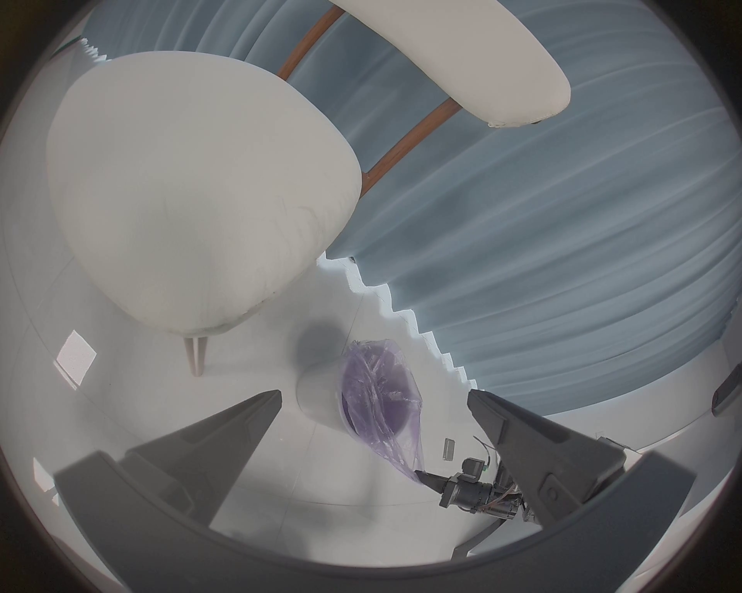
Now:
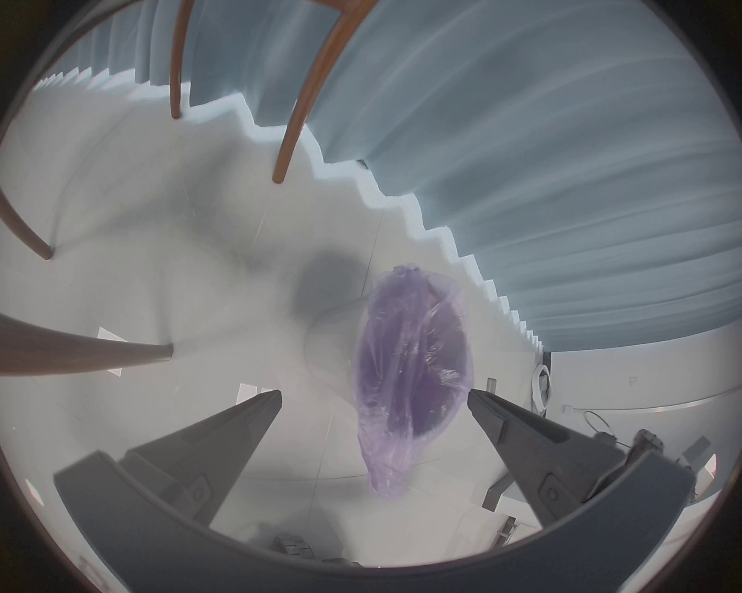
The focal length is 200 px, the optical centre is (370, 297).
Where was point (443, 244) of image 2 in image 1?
[407, 323]
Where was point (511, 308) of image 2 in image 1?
[469, 377]
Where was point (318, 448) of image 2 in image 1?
[295, 471]
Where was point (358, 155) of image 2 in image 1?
[350, 254]
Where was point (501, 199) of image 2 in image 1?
[449, 291]
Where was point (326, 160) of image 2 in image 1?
[328, 257]
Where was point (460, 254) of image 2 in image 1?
[421, 331]
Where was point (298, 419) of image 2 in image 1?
[282, 443]
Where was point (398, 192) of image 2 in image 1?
[376, 283]
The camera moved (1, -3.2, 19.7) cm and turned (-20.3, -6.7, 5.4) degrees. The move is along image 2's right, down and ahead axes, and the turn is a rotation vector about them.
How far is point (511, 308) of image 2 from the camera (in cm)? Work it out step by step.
Same point in image 1: (469, 377)
Lens distortion: too large to triangulate
Depth: about 100.9 cm
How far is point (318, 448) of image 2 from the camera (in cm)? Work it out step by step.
Same point in image 1: (295, 471)
Lens distortion: too large to triangulate
Depth: about 38.7 cm
